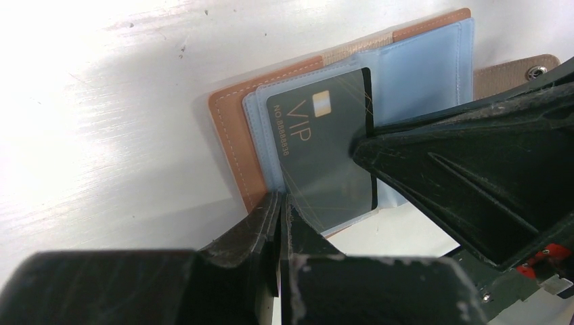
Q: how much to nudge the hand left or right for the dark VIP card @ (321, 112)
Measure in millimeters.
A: 20 mm right
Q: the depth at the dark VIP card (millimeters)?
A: 146 mm
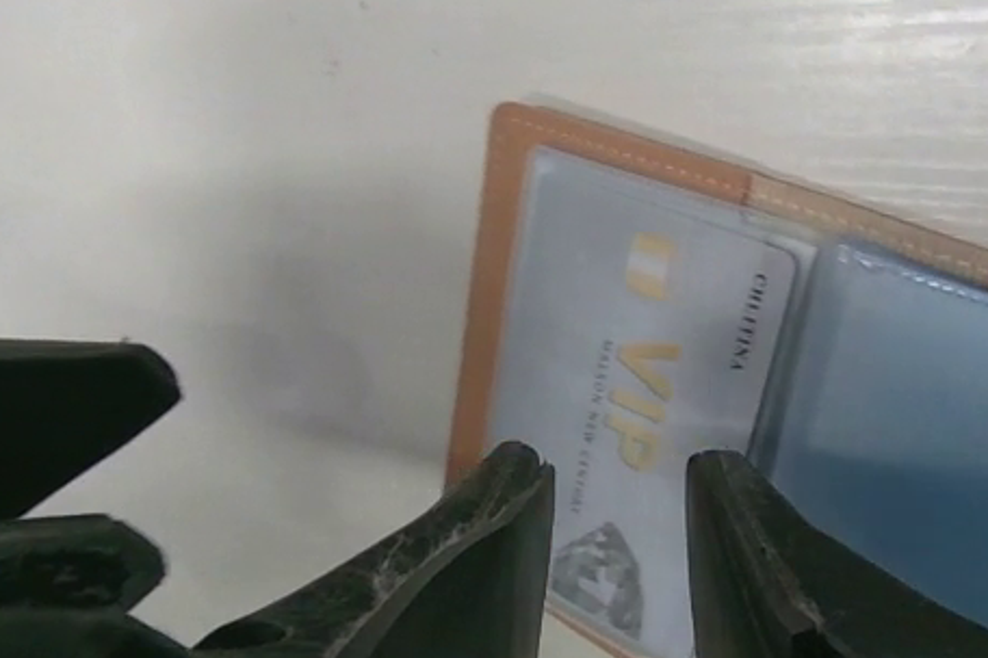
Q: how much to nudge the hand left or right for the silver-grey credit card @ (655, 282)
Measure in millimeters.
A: 7 mm right
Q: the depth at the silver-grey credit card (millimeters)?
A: 172 mm
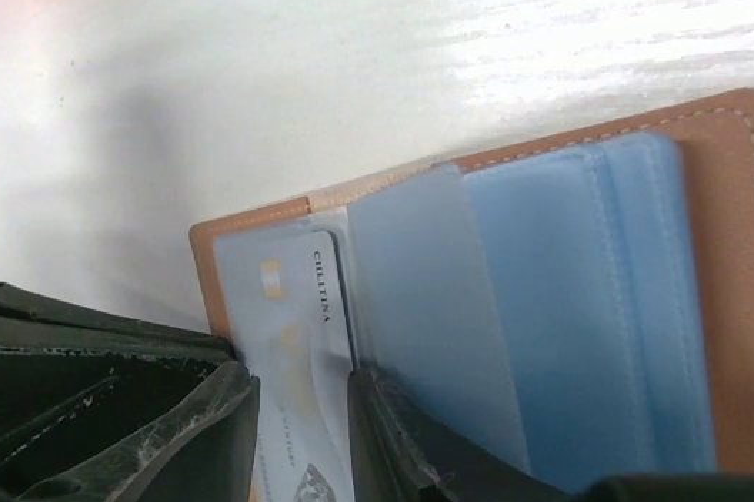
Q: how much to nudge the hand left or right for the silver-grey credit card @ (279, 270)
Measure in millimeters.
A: 7 mm left
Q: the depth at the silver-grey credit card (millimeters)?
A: 176 mm
